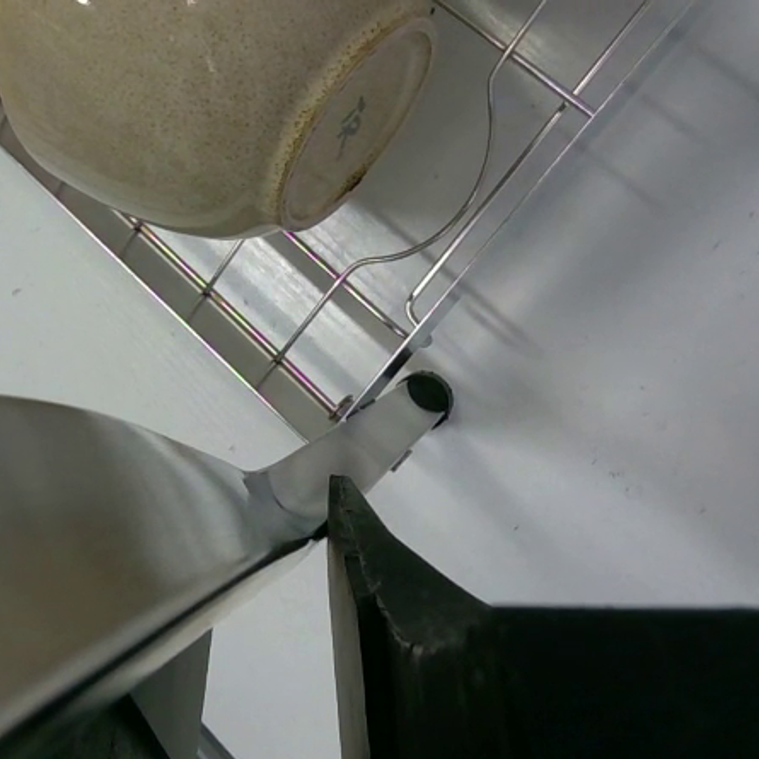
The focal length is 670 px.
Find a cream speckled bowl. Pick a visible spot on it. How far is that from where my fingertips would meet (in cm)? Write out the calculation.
Where the fingertips would meet: at (274, 489), depth ≈ 14.9 cm
Cream speckled bowl: at (210, 118), depth ≈ 14.0 cm
Forward = object depth - fingertip depth = 14.0 - 14.9 = -0.9 cm
Right of the fingertips ≈ -1.3 cm
Down from the fingertips ≈ -7.9 cm
Straight-line distance = sqrt(forward^2 + right^2 + down^2) = sqrt((-0.9)^2 + (-1.3)^2 + (-7.9)^2) = 8.1 cm
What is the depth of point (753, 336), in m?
0.217
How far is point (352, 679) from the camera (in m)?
0.084
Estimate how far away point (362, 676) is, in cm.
7.0
